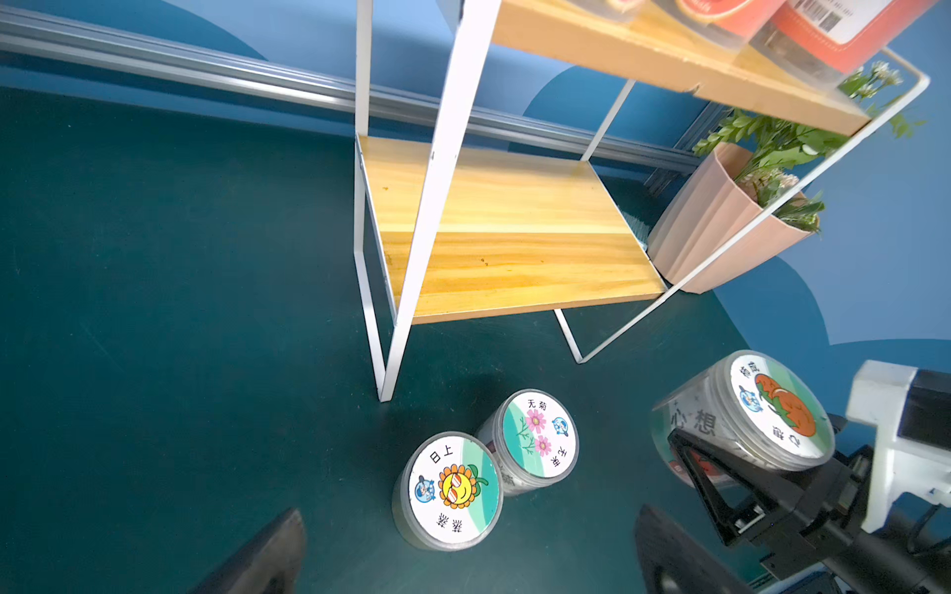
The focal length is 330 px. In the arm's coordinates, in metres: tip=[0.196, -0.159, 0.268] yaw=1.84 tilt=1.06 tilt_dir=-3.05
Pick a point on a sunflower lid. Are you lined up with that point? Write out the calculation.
Sunflower lid: pixel (453, 479)
Going straight down, the gripper lands at: (383, 530)
Offset right in the image ≈ 0.043 m
Offset up in the image ≈ 0.031 m
Image right, in the arm's axes = (cos(yaw), sin(yaw)) = (cos(1.84), sin(1.84)) = (-0.266, 0.964)
Image up, in the arm's axes = (-sin(yaw), cos(yaw)) = (-0.964, -0.266)
Move = offset right × image right + offset up × image up = 0.043 × (-0.266, 0.964) + 0.031 × (-0.964, -0.266) = (-0.041, 0.033) m
Goal = tip + move = (0.196, -0.159) + (-0.041, 0.033) = (0.155, -0.126) m
Length of the move = √((-0.041)² + 0.033²) = 0.053 m
Lined up (within 0.02 m)? 0.053 ≥ 0.02, so no
